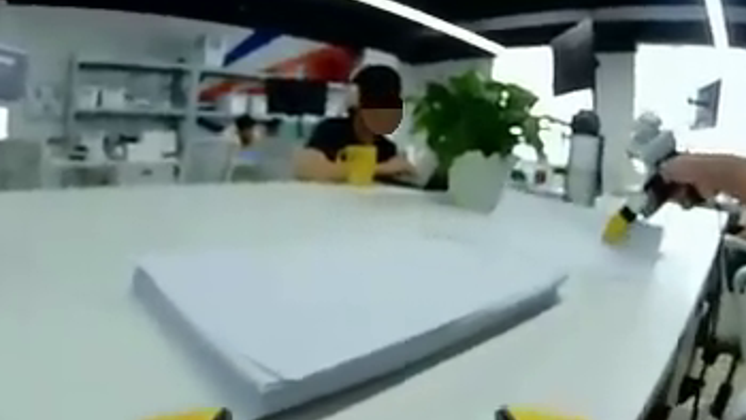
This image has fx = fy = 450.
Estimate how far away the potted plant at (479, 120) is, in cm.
100.6
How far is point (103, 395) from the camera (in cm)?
17.5
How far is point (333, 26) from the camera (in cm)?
575.0
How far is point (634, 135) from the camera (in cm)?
53.4
